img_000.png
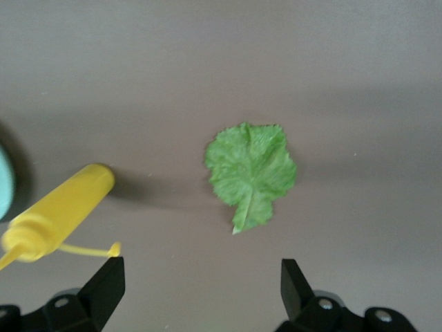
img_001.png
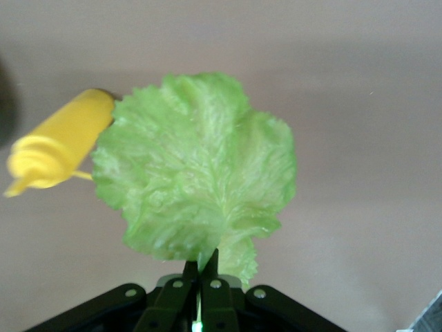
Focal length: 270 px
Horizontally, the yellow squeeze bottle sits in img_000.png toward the left.
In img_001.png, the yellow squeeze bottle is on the left.
